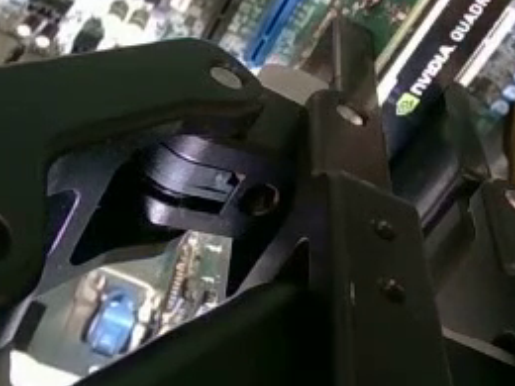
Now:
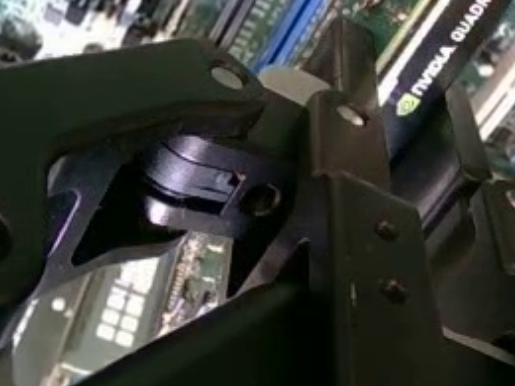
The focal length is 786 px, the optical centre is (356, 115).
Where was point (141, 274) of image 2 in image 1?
hidden
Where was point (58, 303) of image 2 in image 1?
hidden
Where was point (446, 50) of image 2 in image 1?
moved
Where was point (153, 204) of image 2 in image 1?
on the gripper
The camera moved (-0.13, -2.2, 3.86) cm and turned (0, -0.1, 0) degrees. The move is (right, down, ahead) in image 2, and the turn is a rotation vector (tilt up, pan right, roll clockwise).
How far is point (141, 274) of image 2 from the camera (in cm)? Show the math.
In image 1: hidden, so can't triangulate
Depth: about 27.2 cm
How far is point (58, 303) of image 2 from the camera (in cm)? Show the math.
In image 1: hidden, so can't triangulate
Depth: about 25.6 cm
